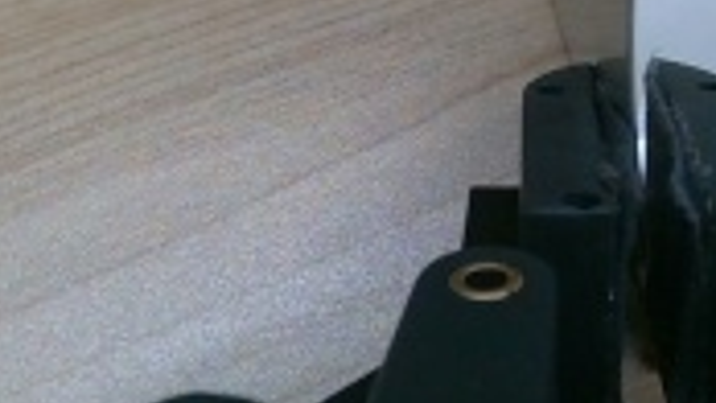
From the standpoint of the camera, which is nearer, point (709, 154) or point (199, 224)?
point (709, 154)

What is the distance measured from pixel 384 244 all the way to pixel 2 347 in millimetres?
44

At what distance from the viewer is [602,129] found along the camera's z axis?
0.086m

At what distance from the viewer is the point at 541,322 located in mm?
65

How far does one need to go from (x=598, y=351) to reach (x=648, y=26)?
0.057 m

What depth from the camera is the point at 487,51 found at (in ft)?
0.401

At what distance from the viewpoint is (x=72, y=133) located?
4.89 inches

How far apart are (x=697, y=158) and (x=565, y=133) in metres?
0.013

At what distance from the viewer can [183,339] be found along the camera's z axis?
11.1 centimetres

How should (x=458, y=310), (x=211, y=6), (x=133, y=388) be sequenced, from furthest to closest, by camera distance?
(x=211, y=6)
(x=133, y=388)
(x=458, y=310)

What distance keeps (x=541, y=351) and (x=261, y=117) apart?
0.223ft

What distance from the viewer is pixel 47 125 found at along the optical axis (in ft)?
0.411

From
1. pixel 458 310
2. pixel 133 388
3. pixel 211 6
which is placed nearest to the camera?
pixel 458 310

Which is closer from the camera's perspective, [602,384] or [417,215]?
[602,384]

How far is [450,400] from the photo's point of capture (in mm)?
60

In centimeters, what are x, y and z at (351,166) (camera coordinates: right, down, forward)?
(0.0, -0.5, 11.8)

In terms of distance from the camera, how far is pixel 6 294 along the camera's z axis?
0.116 metres

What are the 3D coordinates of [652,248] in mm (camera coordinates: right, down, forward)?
(29, 5, 85)

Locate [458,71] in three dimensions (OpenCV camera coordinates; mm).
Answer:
(14, -18, 122)

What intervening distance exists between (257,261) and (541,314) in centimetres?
5.4

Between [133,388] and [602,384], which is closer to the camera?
[602,384]

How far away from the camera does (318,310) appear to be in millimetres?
110
